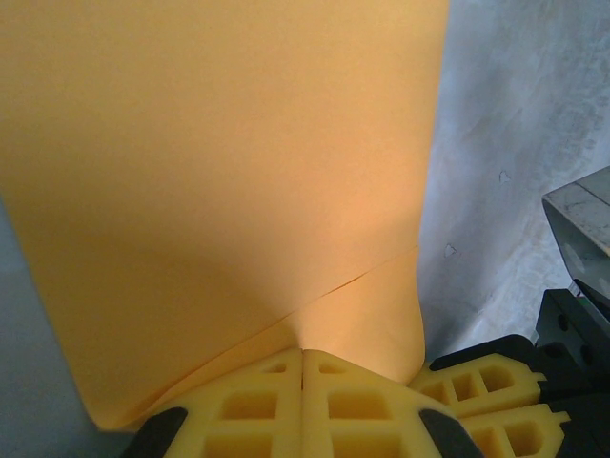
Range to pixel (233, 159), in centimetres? It's about 6.5 centimetres away.
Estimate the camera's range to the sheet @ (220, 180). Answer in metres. Its depth is about 0.064 metres.
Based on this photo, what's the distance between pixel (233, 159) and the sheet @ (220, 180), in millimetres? Looks like 4 millimetres.
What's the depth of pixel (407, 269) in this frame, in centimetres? 12.2 centimetres, roughly.
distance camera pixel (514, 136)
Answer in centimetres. Around 16.5 centimetres.
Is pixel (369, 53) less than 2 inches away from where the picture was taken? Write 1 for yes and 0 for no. 0
